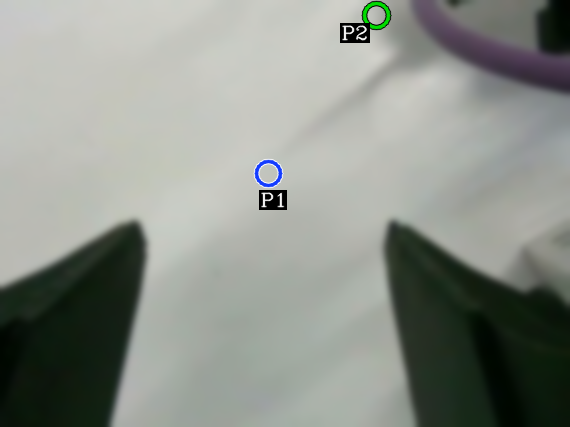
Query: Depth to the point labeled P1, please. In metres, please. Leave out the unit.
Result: 0.376
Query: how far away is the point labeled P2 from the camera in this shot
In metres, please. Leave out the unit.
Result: 0.351
